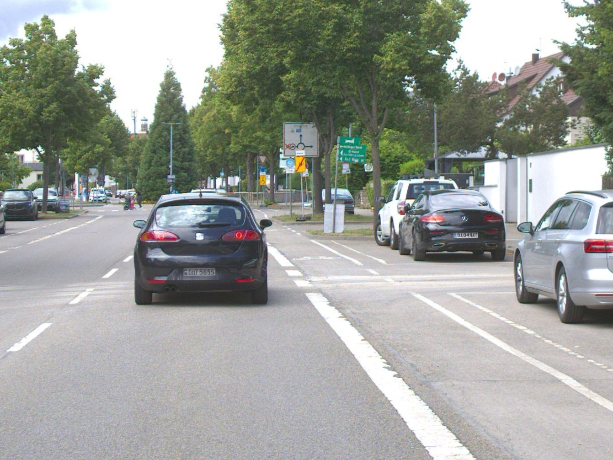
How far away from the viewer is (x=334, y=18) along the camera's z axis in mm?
44641

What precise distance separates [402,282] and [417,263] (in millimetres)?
5455

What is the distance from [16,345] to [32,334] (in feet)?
3.19

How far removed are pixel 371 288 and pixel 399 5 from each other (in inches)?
947

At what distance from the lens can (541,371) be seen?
518 inches

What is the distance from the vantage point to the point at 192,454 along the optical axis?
29.6 ft

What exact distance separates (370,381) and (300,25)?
109 feet

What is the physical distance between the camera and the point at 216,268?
19.1m

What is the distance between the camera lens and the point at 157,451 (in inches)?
361

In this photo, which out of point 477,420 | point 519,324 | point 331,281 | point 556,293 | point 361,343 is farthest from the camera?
point 331,281

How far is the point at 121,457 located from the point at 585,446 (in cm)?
279

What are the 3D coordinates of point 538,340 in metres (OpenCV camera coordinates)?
(2.33, 1.10, 15.84)

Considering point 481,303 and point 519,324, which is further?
point 481,303

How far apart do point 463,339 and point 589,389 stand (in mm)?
3897

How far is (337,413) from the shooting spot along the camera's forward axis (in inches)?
422

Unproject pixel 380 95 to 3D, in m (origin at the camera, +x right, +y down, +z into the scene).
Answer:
(2.17, -3.92, 45.96)

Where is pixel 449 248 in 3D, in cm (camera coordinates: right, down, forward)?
(275, 35, 3040)

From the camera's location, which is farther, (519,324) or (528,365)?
(519,324)

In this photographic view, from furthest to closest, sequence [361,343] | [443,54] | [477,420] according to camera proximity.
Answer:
[443,54] → [361,343] → [477,420]

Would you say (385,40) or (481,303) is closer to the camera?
(481,303)

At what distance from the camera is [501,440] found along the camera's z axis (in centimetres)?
976

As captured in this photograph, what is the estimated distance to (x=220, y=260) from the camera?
62.8 ft

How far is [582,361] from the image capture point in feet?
45.8
